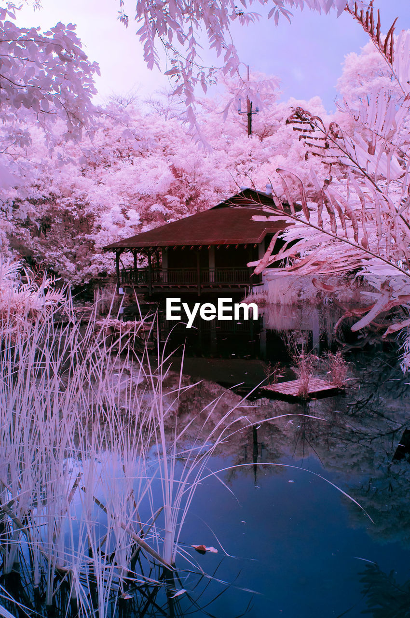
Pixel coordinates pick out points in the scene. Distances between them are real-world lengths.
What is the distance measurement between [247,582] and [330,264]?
197 cm

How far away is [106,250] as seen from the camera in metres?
18.2

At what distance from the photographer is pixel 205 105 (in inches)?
1216

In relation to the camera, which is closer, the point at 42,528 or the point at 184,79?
the point at 42,528

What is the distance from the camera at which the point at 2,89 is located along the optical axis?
5.61 meters

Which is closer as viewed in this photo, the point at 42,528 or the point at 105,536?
the point at 105,536

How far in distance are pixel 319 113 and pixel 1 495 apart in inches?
1094

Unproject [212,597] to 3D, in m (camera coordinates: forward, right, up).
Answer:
(2.22, 0.04, -1.39)

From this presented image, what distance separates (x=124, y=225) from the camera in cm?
2175

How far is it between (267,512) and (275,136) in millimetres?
26778

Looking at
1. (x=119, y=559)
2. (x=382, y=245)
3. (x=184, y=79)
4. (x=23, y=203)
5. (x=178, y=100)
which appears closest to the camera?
(x=382, y=245)

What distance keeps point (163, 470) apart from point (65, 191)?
20.0 metres

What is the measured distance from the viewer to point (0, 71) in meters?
5.30

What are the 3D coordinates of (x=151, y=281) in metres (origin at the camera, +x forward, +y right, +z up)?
(17.55, -2.02, 1.05)

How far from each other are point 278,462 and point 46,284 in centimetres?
380

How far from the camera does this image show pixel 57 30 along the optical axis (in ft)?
17.4

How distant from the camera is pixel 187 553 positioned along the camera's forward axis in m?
2.30

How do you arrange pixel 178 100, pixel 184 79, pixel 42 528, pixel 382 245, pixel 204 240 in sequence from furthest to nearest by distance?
pixel 178 100 → pixel 204 240 → pixel 184 79 → pixel 42 528 → pixel 382 245

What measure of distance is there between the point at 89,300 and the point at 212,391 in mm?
16192

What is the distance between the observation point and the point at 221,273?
1706 centimetres

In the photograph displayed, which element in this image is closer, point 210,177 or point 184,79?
point 184,79

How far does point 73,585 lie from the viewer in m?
2.10

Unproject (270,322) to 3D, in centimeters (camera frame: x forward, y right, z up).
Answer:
(1228, 175, -35)
